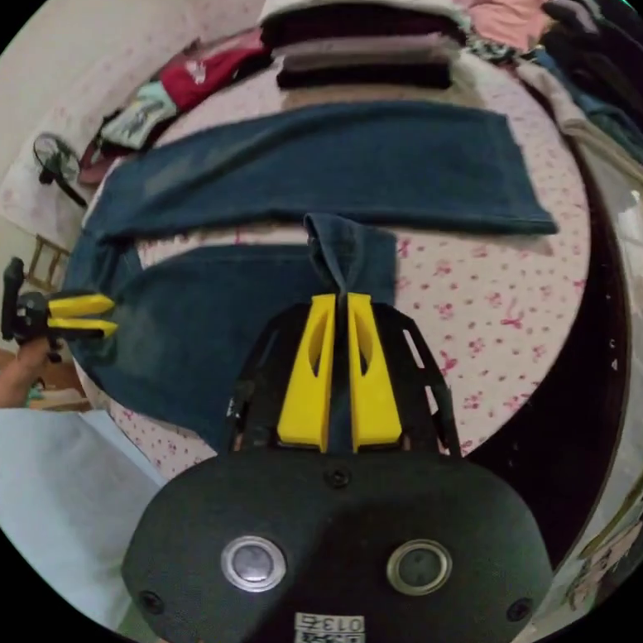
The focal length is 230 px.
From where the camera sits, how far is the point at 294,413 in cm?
6.9

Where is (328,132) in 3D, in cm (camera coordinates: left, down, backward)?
(-0.7, -26.5, -26.1)

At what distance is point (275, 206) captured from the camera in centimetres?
25.0

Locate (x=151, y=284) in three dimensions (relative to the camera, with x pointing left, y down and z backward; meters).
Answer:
(0.247, -0.048, -0.282)

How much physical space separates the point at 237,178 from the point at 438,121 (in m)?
0.306

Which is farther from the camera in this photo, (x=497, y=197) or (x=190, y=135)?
(x=190, y=135)

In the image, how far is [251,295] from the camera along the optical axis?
0.241 metres

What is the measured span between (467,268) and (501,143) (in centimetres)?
22.2

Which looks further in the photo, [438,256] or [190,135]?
[190,135]

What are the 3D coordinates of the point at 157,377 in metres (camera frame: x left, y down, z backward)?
(0.214, 0.077, -0.258)

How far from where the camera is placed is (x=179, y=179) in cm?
32.2

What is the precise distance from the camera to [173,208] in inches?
11.39

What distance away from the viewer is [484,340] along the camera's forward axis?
7.24 inches

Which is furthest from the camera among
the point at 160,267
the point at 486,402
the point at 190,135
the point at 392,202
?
the point at 190,135

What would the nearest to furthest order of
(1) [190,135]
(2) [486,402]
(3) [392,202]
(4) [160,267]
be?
1. (2) [486,402]
2. (3) [392,202]
3. (4) [160,267]
4. (1) [190,135]

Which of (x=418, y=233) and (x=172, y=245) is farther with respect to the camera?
(x=172, y=245)

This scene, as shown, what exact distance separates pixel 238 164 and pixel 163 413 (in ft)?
1.183

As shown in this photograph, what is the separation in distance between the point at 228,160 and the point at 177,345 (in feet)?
0.894

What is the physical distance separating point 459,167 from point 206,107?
24.50 inches

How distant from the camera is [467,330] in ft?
0.623

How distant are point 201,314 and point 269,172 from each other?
205mm

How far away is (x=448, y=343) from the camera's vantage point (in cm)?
19.2

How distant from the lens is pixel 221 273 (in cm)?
25.6
